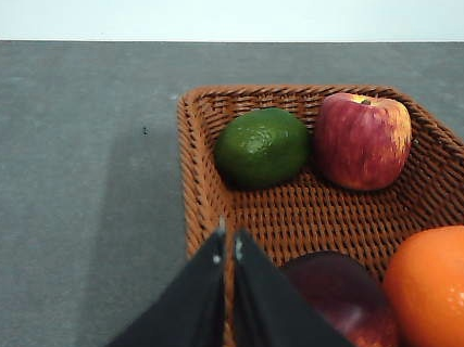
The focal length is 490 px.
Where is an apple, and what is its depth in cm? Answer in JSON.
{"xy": [363, 133], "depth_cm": 34.4}
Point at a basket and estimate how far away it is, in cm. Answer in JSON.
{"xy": [448, 187], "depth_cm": 33.5}
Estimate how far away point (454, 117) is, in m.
0.54
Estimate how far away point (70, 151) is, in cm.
43.8
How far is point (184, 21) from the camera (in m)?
0.72
